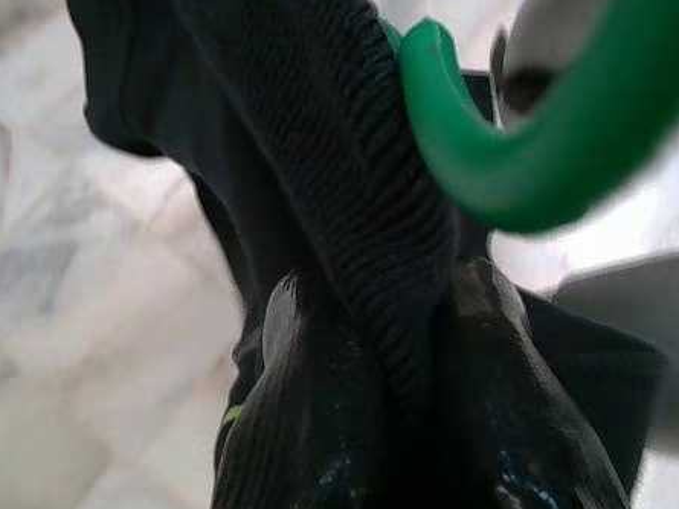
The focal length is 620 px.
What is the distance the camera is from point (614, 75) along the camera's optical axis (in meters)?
0.069

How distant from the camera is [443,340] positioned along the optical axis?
0.066 m

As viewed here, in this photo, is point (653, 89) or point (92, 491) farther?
point (92, 491)

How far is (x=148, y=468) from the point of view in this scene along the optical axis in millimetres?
860

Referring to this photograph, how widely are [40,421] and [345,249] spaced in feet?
3.098

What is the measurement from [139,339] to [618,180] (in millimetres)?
878

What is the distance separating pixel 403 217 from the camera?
67 millimetres

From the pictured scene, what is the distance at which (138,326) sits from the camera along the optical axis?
0.887 m

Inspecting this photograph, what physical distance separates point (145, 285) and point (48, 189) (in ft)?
0.693

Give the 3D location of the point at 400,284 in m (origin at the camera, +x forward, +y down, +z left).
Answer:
(0.067, 0.003, -0.007)

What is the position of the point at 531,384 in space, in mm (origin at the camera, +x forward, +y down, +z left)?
(63, 13, -20)

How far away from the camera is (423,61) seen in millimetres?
67

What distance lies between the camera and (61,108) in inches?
36.79

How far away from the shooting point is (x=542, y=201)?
0.076 meters

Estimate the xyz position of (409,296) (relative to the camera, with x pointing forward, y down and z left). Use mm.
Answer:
(67, 5, -8)

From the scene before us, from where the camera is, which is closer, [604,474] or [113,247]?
[604,474]

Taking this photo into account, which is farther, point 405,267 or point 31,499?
point 31,499

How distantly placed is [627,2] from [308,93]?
35mm

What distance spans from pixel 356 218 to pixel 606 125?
1.26 inches

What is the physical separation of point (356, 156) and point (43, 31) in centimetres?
104.7

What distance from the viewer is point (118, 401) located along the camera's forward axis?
0.875m
